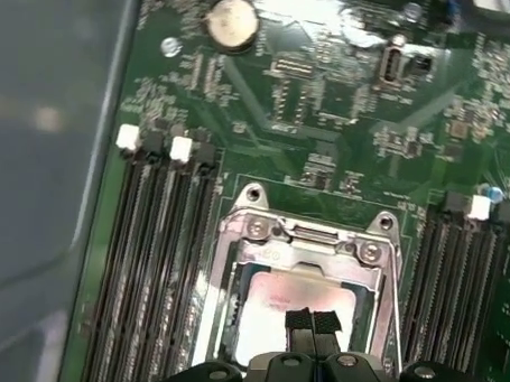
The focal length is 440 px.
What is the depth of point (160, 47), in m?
0.18
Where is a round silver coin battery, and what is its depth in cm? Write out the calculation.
Position in the image: (231, 22)
Edges: (219, 1), (248, 48)
Size in pixels = √((248 − 219)² + (48 − 1)²) = 55 px
Physical size ≈ 2.2 cm
Depth = focal length × physical size ÷ size in pixels = 440 × 2.2 ÷ 55 = 17.6 cm
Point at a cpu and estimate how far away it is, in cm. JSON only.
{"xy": [262, 320], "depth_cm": 17.6}
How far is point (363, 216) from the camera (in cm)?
18.5
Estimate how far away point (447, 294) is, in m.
0.18
